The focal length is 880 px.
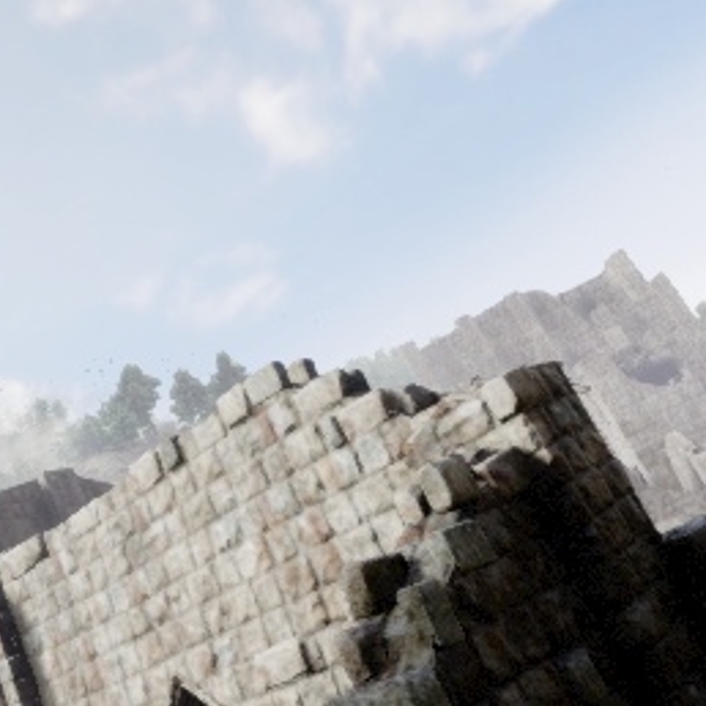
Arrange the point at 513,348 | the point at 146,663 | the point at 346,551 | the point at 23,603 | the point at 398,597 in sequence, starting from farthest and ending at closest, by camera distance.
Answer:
the point at 513,348, the point at 23,603, the point at 146,663, the point at 346,551, the point at 398,597

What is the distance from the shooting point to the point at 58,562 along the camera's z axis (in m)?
13.3

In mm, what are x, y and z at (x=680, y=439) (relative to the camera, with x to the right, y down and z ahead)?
(18080, 4810, 55914)

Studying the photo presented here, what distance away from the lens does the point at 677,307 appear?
243 feet

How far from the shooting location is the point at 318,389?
1031 cm

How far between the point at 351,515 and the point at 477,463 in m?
2.28

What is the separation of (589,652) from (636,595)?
76 cm

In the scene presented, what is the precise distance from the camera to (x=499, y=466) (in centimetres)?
839

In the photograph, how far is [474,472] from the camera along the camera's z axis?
8.33m

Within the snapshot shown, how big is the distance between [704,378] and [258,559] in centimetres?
6774

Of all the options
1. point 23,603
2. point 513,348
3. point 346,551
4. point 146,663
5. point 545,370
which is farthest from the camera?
point 513,348

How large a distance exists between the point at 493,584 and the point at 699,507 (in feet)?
158

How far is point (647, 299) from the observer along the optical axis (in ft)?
246

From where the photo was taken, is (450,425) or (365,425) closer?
(450,425)

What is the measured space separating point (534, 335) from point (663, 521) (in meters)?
24.9

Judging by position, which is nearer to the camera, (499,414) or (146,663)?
(499,414)

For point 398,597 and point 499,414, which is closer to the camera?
point 398,597

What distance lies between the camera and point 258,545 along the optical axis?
11.0m

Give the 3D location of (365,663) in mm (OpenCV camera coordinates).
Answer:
(20, 2277, 6781)

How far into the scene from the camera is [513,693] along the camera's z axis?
7.01 meters

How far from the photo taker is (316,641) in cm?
1056

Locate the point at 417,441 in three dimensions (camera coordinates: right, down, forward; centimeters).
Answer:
(57, 90, 939)

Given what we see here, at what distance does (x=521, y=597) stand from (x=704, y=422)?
59.2 meters
